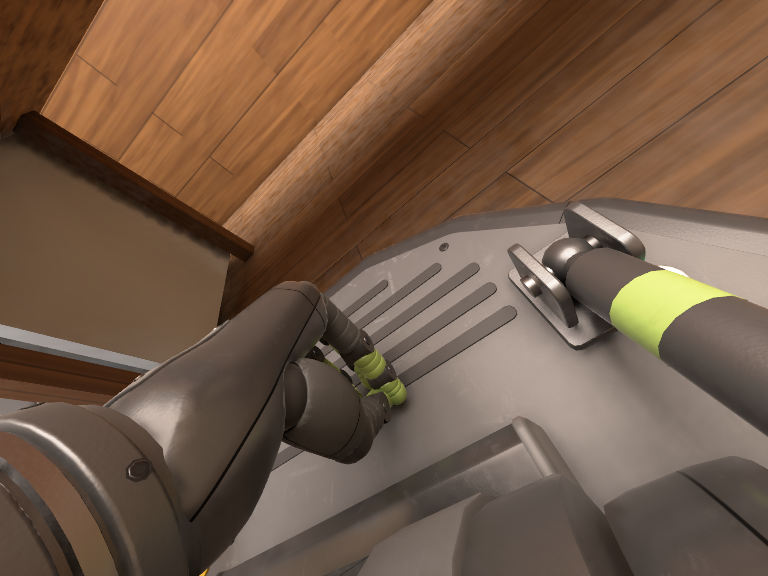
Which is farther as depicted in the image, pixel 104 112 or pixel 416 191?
pixel 104 112

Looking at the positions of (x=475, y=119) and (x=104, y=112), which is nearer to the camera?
(x=475, y=119)

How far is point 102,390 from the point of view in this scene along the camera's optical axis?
0.535 m

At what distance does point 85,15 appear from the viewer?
701 millimetres

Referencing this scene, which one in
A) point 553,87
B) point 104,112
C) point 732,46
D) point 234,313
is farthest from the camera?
point 104,112

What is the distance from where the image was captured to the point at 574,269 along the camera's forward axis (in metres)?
0.116

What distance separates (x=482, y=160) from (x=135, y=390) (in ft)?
2.276

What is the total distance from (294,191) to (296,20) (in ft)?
2.602

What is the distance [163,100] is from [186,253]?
2.988 feet

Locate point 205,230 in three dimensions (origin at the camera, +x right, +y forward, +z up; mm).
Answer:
(-702, 1092, 226)

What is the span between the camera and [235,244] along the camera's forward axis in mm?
1165

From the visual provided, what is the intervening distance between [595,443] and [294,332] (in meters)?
0.137

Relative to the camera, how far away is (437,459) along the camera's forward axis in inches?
6.16

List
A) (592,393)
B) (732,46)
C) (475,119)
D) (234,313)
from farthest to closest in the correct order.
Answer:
(234,313) > (475,119) > (732,46) > (592,393)

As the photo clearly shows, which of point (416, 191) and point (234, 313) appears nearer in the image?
point (416, 191)

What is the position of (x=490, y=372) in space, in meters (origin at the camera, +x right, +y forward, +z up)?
(0.062, 0.161, -0.049)

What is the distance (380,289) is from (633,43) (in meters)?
0.715

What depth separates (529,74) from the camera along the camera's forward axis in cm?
66.3

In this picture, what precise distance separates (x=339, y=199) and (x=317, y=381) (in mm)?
941

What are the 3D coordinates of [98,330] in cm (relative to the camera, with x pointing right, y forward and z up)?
(-67.8, 66.0, -10.1)

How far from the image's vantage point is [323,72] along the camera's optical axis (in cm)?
144.0

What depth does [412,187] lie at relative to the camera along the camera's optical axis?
73.4cm

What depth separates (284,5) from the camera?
49.01 inches
